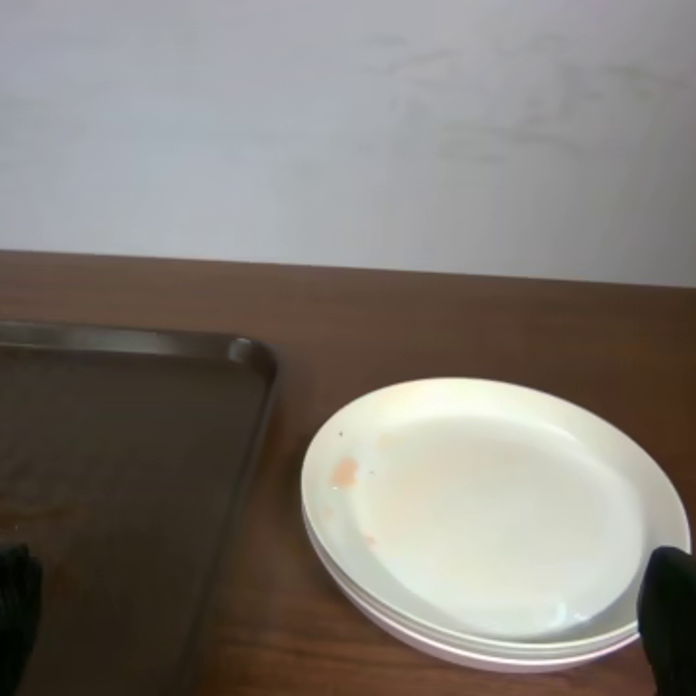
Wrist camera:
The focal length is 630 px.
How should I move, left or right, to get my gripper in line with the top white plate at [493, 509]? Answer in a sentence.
Relative to the end effector, the top white plate at [493, 509] falls on the right.
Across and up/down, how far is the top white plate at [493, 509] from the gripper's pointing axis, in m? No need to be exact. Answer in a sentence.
The sideways and vertical offset from the gripper's axis to the top white plate at [493, 509] is 0.08 meters right and 0.14 meters down.
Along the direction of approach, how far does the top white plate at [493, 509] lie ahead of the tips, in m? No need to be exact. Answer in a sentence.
Measured along the approach axis, the fingertips are short of the top white plate at [493, 509] by 0.19 meters.
